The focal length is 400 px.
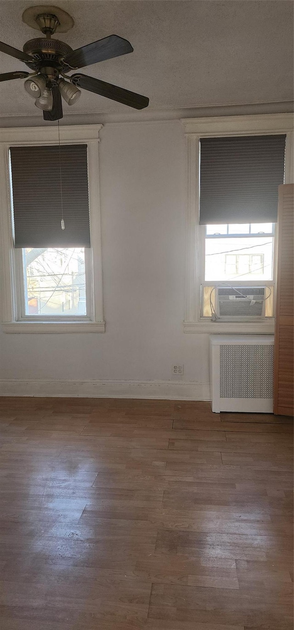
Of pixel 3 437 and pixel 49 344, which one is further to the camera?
pixel 49 344

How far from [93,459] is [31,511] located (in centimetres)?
67

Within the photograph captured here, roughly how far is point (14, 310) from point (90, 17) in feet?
9.05

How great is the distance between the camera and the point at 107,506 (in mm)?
2391

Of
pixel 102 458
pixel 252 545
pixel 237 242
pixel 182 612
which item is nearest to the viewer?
pixel 182 612

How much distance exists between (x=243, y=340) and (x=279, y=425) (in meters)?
0.81

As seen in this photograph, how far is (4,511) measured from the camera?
7.78ft

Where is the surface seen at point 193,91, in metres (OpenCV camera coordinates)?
(0.39, -1.90, 3.44)

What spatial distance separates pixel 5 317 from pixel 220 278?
2.27 metres

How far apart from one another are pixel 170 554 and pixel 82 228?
3028 mm

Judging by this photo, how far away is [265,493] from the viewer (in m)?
2.51

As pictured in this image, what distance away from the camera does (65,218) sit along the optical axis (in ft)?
13.4

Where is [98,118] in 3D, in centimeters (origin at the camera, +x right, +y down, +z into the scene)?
(-47, -192, 394)

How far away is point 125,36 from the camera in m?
2.64

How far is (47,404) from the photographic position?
410 centimetres

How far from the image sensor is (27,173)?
13.4ft

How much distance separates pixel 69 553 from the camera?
79.4 inches

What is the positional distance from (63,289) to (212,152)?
2007 millimetres

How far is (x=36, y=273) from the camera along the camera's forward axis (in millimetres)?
4273

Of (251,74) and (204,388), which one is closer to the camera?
(251,74)

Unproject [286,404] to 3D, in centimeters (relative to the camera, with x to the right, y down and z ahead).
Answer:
(125, 80, 363)

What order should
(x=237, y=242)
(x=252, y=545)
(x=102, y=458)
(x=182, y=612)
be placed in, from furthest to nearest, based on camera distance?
(x=237, y=242) → (x=102, y=458) → (x=252, y=545) → (x=182, y=612)

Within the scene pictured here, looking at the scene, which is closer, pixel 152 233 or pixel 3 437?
pixel 3 437
